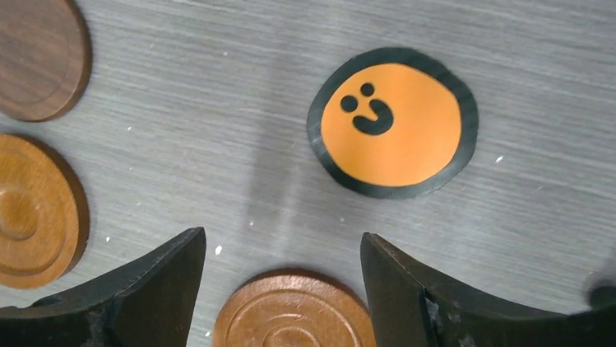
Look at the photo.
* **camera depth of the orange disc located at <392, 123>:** 197 millimeters
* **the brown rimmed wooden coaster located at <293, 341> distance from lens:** 227 millimeters
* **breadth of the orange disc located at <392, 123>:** 83 millimeters
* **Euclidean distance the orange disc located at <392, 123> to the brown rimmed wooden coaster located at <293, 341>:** 147 millimeters
